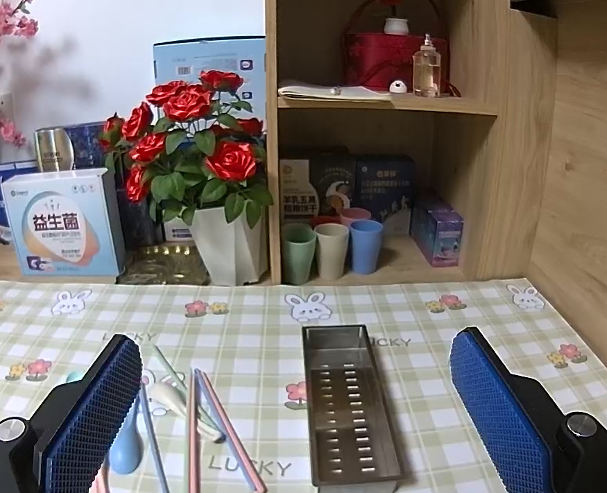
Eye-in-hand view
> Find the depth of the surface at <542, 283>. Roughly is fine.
roughly 0.79 m
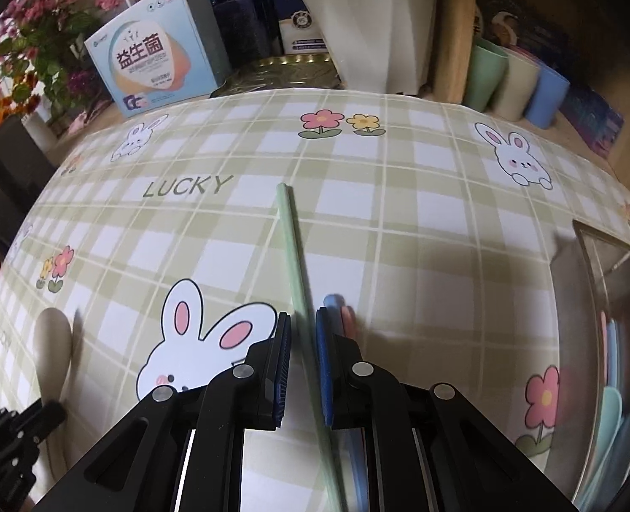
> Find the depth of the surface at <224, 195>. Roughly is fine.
roughly 0.18 m
